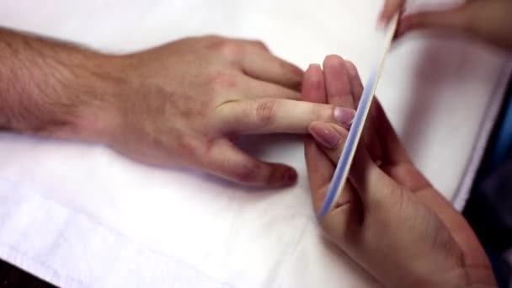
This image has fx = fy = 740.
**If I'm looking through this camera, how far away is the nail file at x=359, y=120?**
About 494 mm.

